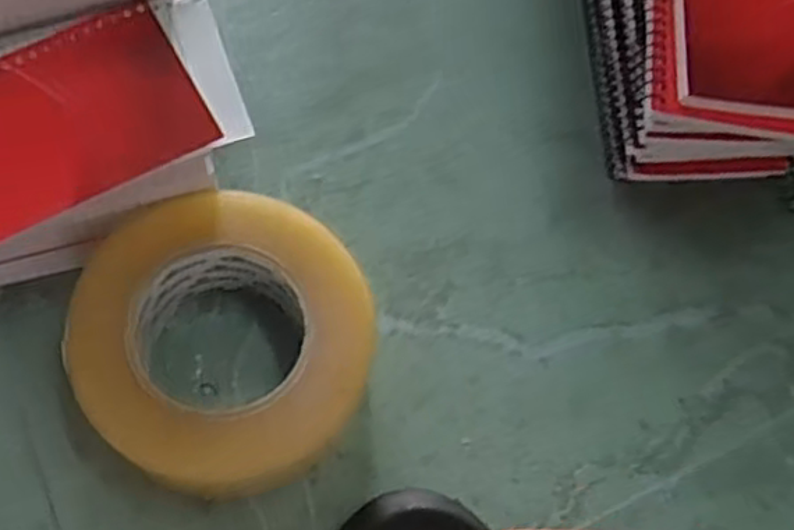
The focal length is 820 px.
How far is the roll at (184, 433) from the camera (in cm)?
37.2
